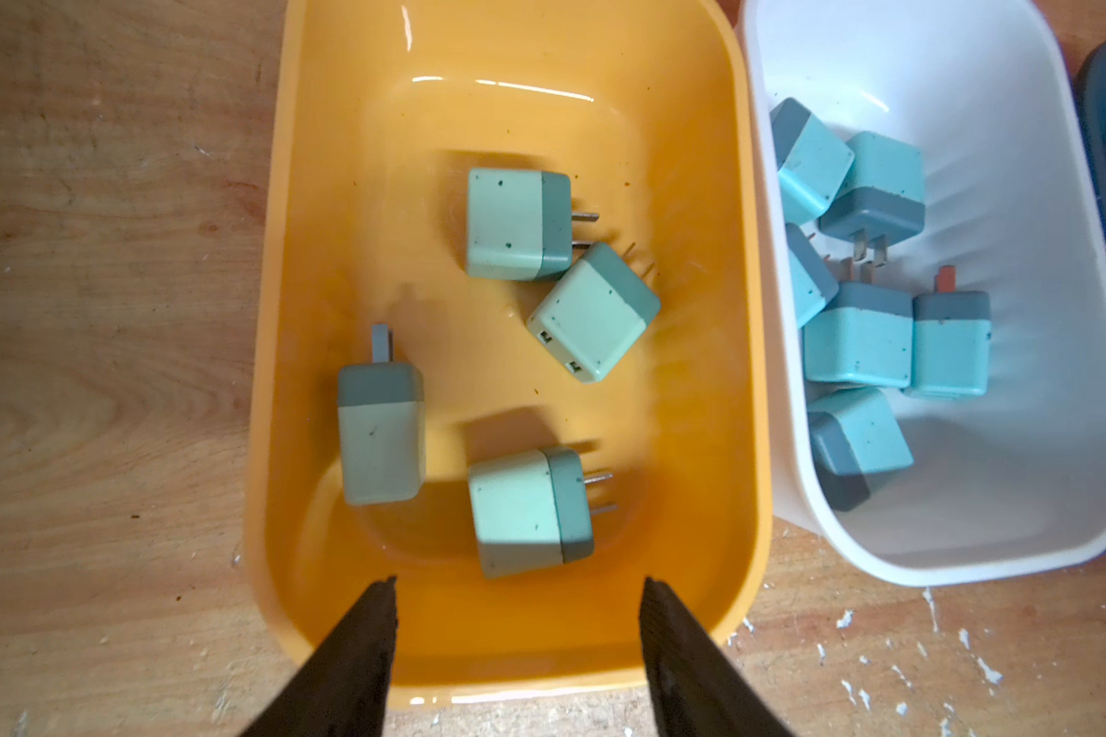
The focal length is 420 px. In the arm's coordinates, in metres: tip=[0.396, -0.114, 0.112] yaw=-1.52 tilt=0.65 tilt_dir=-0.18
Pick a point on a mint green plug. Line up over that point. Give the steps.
Mint green plug: at (533, 527)
Going straight down, the gripper lands at: (484, 533)
Gap right in the image ≈ 0.019 m
Gap up in the image ≈ 0.002 m
Image right, in the arm's axes = (cos(yaw), sin(yaw)) = (cos(-1.52), sin(-1.52)) = (0.051, -0.999)
Image up, in the arm's axes = (-sin(yaw), cos(yaw)) = (0.999, 0.051)
Move = gap right · image right + gap up · image up = 0.019 · (0.051, -0.999) + 0.002 · (0.999, 0.051) = (0.003, -0.019) m
Target = tip + move = (0.396, -0.114) + (0.003, -0.019) = (0.399, -0.133) m
Length of the move = √(0.003² + (-0.019)²) = 0.019 m
Lined up before moving (within 0.02 m)? 0.019 < 0.02, so yes
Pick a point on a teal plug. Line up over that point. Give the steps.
Teal plug: at (383, 464)
Going straight down, the gripper lands at: (484, 533)
Gap right in the image ≈ -0.037 m
Gap up in the image ≈ 0.026 m
Image right, in the arm's axes = (cos(yaw), sin(yaw)) = (cos(-1.52), sin(-1.52)) = (0.051, -0.999)
Image up, in the arm's axes = (-sin(yaw), cos(yaw)) = (0.999, 0.051)
Move = gap right · image right + gap up · image up = -0.037 · (0.051, -0.999) + 0.026 · (0.999, 0.051) = (0.024, 0.038) m
Target = tip + move = (0.396, -0.114) + (0.024, 0.038) = (0.420, -0.076) m
Length of the move = √(0.024² + 0.038²) = 0.045 m
Lined up before moving (within 0.02 m)? 0.045 ≥ 0.02, so no
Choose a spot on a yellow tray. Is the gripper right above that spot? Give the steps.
Yellow tray: at (591, 89)
Going straight down, the gripper lands at: (484, 533)
Gap right in the image ≈ 0.055 m
Gap up in the image ≈ 0.196 m
Image right, in the arm's axes = (cos(yaw), sin(yaw)) = (cos(-1.52), sin(-1.52)) = (0.051, -0.999)
Image up, in the arm's axes = (-sin(yaw), cos(yaw)) = (0.999, 0.051)
Move = gap right · image right + gap up · image up = 0.055 · (0.051, -0.999) + 0.196 · (0.999, 0.051) = (0.199, -0.045) m
Target = tip + move = (0.396, -0.114) + (0.199, -0.045) = (0.595, -0.159) m
Length of the move = √(0.199² + (-0.045)²) = 0.204 m
Lined up (within 0.02 m)? 0.204 ≥ 0.02, so no
